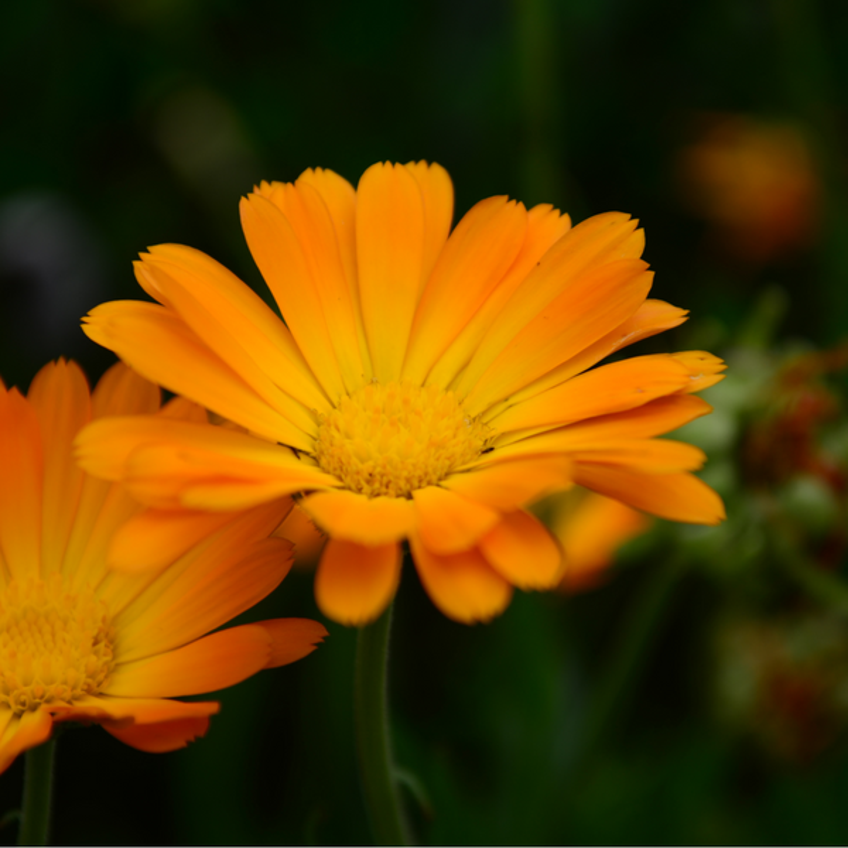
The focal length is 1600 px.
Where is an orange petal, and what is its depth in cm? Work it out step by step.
Pixel: (192, 464)
Edges: (77, 447), (334, 484)
Size in pixels = √((334 − 77)² + (484 − 447)²) = 260 px
True size ≈ 2.2 cm
Depth = focal length × true size ÷ size in pixels = 1600 × 2.2 ÷ 260 = 13.5 cm
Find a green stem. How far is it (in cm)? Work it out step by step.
Pixel: (378, 737)
Edges: (369, 626), (386, 844)
Size in pixels = √((386 − 369)² + (844 − 626)²) = 219 px
True size ≈ 1.9 cm
Depth = focal length × true size ÷ size in pixels = 1600 × 1.9 ÷ 219 = 13.9 cm
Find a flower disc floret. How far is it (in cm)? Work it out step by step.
Pixel: (397, 438)
Edges: (315, 447), (486, 430)
Size in pixels = √((486 − 315)² + (447 − 430)²) = 172 px
True size ≈ 1.7 cm
Depth = focal length × true size ÷ size in pixels = 1600 × 1.7 ÷ 172 = 15.8 cm
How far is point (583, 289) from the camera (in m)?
0.152
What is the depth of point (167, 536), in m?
0.132
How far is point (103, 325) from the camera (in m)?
0.141
